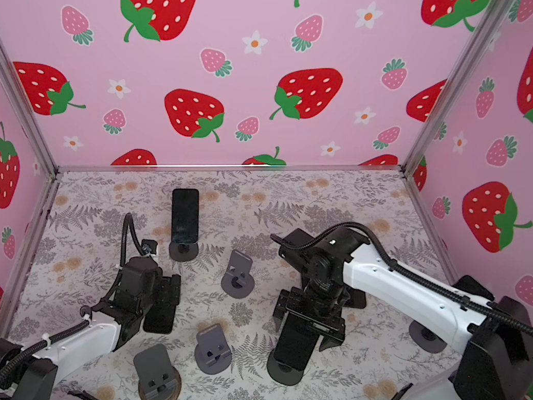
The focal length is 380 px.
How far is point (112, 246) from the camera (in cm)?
104.8
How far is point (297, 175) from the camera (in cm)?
122.3
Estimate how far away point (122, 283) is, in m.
0.699
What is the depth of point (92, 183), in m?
1.195
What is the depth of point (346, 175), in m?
1.221
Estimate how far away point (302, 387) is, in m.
0.817
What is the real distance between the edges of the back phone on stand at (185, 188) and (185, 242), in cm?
14.0
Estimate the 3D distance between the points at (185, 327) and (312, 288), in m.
0.370
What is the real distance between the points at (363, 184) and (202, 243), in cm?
55.7
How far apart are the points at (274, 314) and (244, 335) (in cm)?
20.2
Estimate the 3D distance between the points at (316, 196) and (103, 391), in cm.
78.8
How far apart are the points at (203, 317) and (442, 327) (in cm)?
56.1
